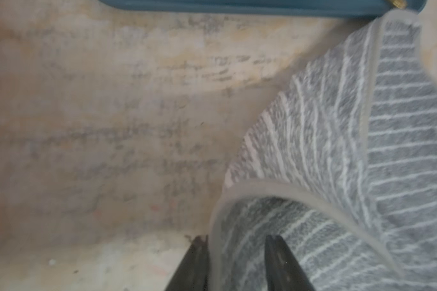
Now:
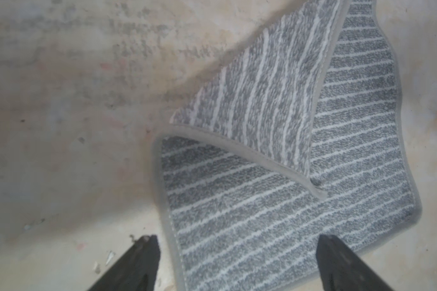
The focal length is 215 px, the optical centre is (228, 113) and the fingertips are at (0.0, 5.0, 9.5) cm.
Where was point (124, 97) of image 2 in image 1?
[170, 241]
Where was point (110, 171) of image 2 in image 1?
out of view
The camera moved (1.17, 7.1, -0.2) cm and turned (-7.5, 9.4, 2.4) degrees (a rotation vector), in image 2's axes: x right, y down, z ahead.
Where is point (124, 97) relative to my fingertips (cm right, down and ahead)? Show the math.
Same point in image 1: (170, 241)
Lens distortion: small
With the camera's turn undone = (170, 241) rotated by (7.5, -9.4, -2.4) degrees = (140, 214)
Shift in y = 214 - 97 = 117 px
Pixels from centre = 214 - 113 = 101 px
Depth = (focal length * move down - pixels from centre * move ahead) / shift = (215 * 7.1 - 101 * (-0.2)) / 117 = (1526.5 - (-20.2)) / 117 = 1546.7 / 117 = 13.2 cm
Right of the camera = (x - centre x) * depth / focal length = (124 - 228) * 13.2 / 215 = -6.4 cm
Down from the camera = (y - centre y) * depth / focal length = (97 - 113) * 13.2 / 215 = -1.0 cm
From the fingertips = (right, down, depth) - fingertips = (-6.4, -1.0, 13.2) - (0.0, 5.0, 9.5) = (-6.4, -6.0, 3.7) cm
Would the fingertips close on that exact spot? no
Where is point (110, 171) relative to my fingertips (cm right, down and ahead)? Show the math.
Same point in image 1: out of view, so can't triangulate
Depth by eye ≈ 13.6 cm
Right of the camera ≈ -7.5 cm
Down from the camera ≈ 3.5 cm
From the fingertips = (right, down, depth) - fingertips = (-7.5, 3.5, 13.6) - (0.0, 5.0, 9.5) = (-7.5, -1.5, 4.1) cm
Would the fingertips close on that exact spot? no
